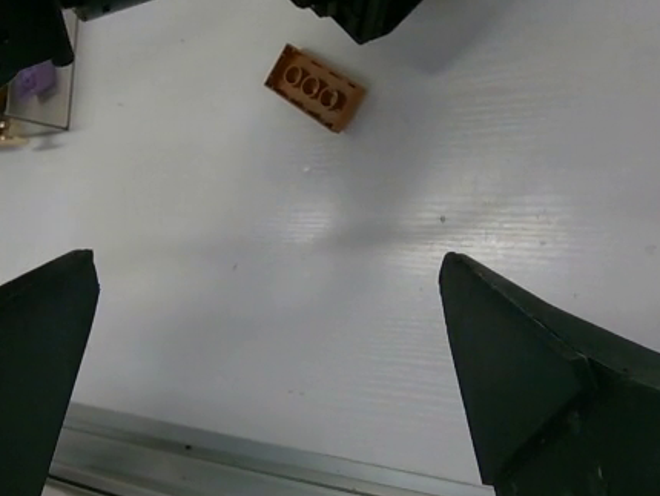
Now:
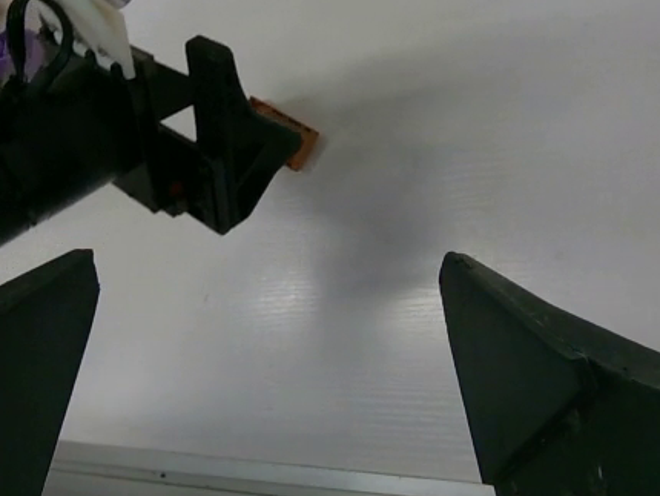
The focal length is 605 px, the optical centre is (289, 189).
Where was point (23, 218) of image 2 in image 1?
moved
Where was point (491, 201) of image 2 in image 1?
[567, 179]
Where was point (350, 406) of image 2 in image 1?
[391, 397]
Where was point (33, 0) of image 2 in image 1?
moved
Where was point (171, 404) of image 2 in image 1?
[196, 377]
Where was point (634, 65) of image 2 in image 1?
out of view
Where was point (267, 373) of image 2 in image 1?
[300, 354]
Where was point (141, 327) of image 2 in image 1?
[166, 293]
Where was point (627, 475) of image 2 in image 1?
on the gripper
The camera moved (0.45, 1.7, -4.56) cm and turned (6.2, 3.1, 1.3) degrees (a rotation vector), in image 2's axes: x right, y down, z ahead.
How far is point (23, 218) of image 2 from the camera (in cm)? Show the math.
Same point in image 1: it moved, so can't triangulate
Depth ~ 25.8 cm
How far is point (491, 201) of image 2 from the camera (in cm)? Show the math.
Same point in image 1: (567, 179)
Lens distortion: small
Without the rotation = (567, 179) rotated by (-6.2, -3.1, -1.3) degrees = (530, 238)
Parallax in x = 530 - 491 = 39 px
Pixels from centre = 530 - 289 = 241 px
Depth = (focal length * move right - pixels from centre * move ahead) / parallax = (605 * 0.45 - 241 * (-4.56)) / 39 = (272.25 - (-1098.96)) / 39 = 1371.21 / 39 = 35.2 cm
